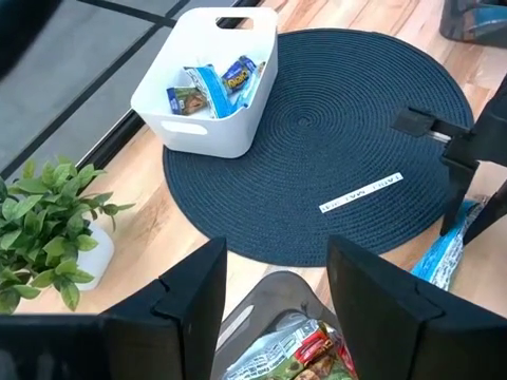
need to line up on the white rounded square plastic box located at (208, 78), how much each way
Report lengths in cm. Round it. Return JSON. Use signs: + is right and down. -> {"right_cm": -6, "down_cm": -4}
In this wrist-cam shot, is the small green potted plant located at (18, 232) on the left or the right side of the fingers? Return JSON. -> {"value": "left"}
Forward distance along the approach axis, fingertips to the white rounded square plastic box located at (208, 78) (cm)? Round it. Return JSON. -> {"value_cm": 38}
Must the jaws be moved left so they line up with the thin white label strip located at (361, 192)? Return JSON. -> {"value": false}
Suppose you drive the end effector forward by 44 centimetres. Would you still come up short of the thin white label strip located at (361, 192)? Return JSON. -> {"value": false}
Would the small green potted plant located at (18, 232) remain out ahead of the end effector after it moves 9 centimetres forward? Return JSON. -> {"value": true}
